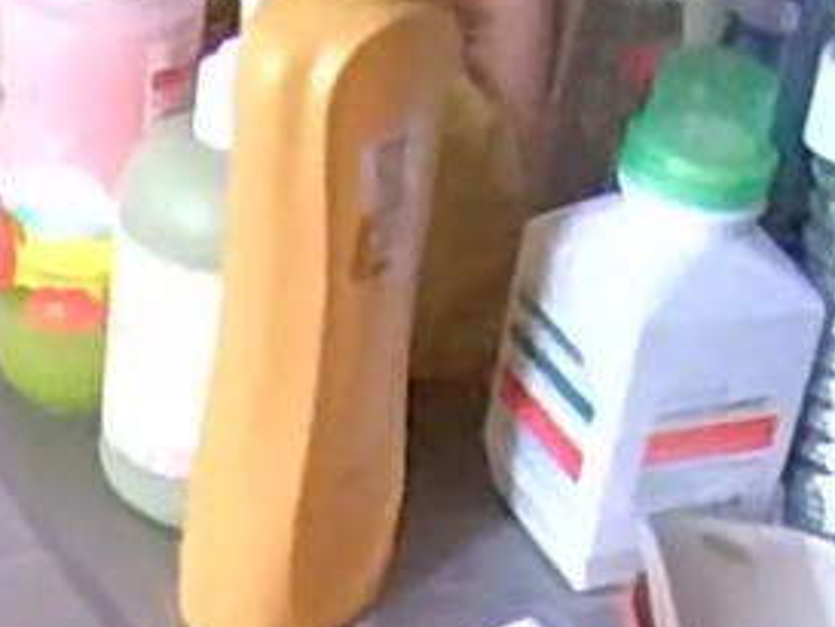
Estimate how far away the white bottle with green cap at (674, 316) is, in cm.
61.8
